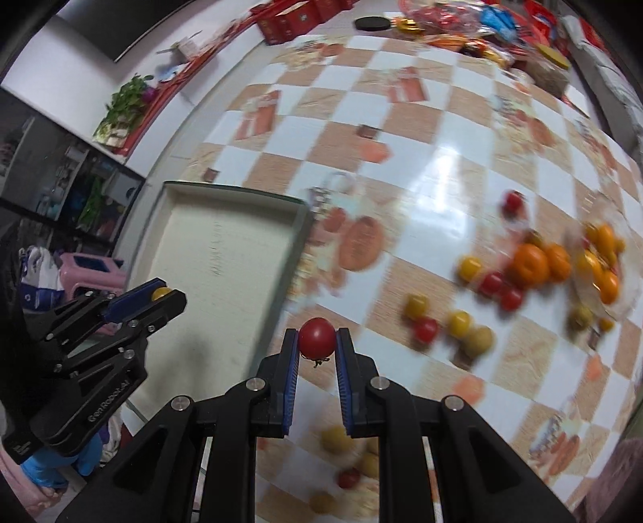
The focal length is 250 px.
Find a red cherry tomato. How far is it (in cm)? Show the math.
Pixel: (318, 337)
Opposite edges: (307, 358), (327, 320)
Apparent span = sqrt((327 - 307)^2 + (358 - 320)^2) = 43 px
True span ≈ 2.1 cm
Depth = focal length * true span / apparent span = 250 * 2.1 / 43 = 12.2 cm
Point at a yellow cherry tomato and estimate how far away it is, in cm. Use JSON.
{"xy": [162, 293], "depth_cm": 14.8}
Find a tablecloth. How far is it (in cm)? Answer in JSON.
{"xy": [402, 133], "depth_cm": 22.8}
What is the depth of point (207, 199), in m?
0.274
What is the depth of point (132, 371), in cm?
8.9
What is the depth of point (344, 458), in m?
0.179
